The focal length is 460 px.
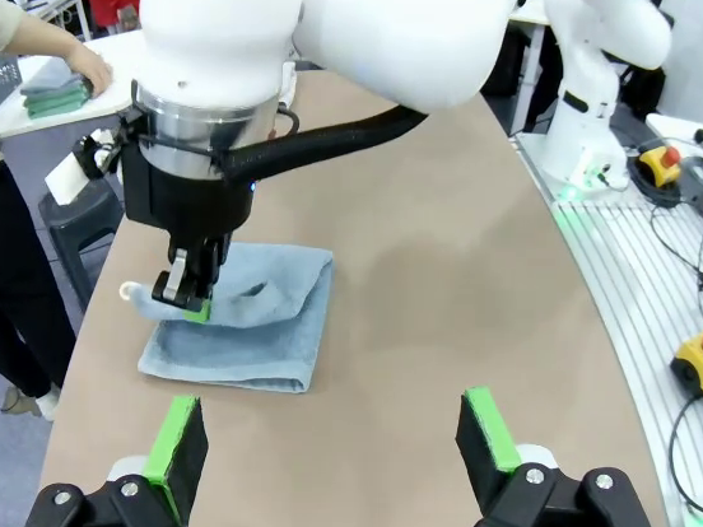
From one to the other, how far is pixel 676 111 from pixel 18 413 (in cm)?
416.3

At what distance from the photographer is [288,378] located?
43.1cm

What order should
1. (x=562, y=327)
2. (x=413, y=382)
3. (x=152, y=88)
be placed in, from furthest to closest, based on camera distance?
(x=562, y=327)
(x=413, y=382)
(x=152, y=88)

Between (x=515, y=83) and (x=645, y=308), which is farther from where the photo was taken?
(x=515, y=83)

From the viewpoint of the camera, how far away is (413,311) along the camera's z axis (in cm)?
49.1

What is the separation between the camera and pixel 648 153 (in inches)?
34.99

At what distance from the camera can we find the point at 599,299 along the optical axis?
2.246 ft

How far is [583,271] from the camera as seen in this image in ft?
2.380

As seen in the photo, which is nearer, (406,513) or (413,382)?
(406,513)

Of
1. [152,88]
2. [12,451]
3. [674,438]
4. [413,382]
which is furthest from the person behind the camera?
[12,451]

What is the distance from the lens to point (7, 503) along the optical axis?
103.3cm

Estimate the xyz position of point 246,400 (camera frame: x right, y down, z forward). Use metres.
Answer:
(-0.099, 0.129, 0.417)

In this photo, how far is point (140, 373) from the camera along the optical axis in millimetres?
432

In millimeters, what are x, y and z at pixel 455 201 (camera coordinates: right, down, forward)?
(141, -84, 617)

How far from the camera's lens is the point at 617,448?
0.374 metres

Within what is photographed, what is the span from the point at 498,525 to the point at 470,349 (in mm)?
386

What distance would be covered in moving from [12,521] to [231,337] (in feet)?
4.243

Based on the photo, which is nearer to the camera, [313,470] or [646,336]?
[313,470]

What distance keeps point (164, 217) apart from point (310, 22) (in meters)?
0.158

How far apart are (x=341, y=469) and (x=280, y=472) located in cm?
5.3

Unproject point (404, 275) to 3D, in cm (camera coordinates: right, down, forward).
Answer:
(6.0, 1.4, 52.5)

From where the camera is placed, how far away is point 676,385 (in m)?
0.570

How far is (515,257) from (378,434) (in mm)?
282
